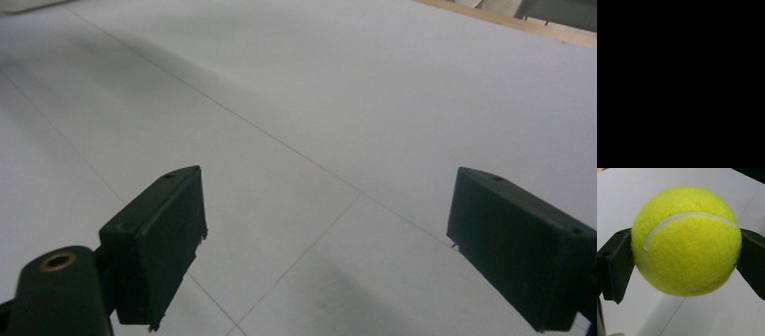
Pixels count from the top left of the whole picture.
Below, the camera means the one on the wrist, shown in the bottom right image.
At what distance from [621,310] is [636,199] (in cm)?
20.7

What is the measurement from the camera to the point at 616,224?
0.809 feet

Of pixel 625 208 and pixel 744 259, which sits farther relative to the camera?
pixel 625 208

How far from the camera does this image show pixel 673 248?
0.257ft

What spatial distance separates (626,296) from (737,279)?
16.4 centimetres

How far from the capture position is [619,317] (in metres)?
0.170

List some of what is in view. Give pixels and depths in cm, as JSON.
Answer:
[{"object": "ball", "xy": [686, 241], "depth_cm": 7.7}]

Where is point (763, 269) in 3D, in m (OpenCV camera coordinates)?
(0.045, 0.010, 0.084)

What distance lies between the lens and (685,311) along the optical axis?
0.628 ft

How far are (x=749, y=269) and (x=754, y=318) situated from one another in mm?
146

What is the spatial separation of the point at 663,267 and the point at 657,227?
0.071 feet

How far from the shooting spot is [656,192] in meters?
0.317

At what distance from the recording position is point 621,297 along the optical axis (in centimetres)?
8.4

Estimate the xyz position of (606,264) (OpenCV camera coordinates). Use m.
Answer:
(-0.037, 0.006, 0.073)

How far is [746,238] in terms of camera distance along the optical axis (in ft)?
0.319

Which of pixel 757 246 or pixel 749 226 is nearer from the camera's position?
pixel 757 246

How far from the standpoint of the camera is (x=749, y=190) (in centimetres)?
40.4

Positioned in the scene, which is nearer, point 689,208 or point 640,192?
point 689,208
